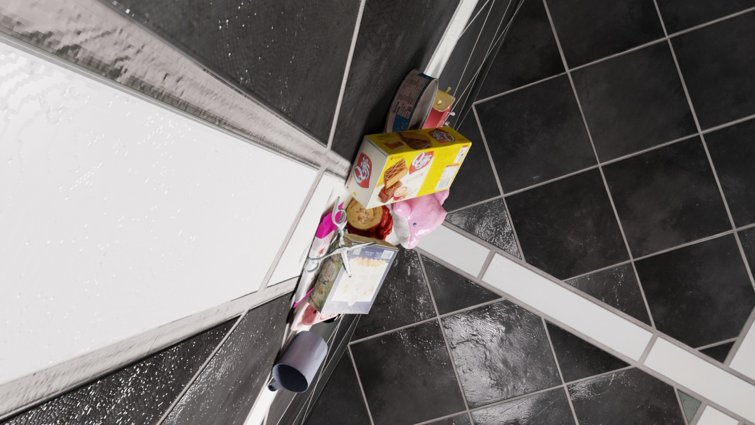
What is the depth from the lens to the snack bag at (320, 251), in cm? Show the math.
Edges: (339, 203), (291, 307)
Physical span across the view ≈ 19.6 cm
Span in the image = sqrt((339 - 291)^2 + (307 - 203)^2) = 115 px
Focal length ≈ 540 px
Distance = focal length * physical span / span in the image = 540 * 19.6 / 115 = 92.0 cm
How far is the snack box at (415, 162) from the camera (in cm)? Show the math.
Edges: (349, 173), (465, 157)
Physical span across the view ≈ 20.4 cm
Span in the image = sqrt((465 - 349)^2 + (173 - 157)^2) = 117 px
Distance = focal length * physical span / span in the image = 540 * 20.4 / 117 = 94.2 cm
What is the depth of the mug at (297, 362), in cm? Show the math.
Edges: (310, 331), (276, 390)
Physical span across the view ≈ 14.8 cm
Span in the image = sqrt((310 - 276)^2 + (390 - 331)^2) = 68 px
Distance = focal length * physical span / span in the image = 540 * 14.8 / 68 = 117.5 cm
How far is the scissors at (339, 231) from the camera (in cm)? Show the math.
Edges: (339, 198), (304, 271)
Physical span across the view ≈ 13.2 cm
Span in the image = sqrt((339 - 304)^2 + (271 - 198)^2) = 81 px
Distance = focal length * physical span / span in the image = 540 * 13.2 / 81 = 88.0 cm
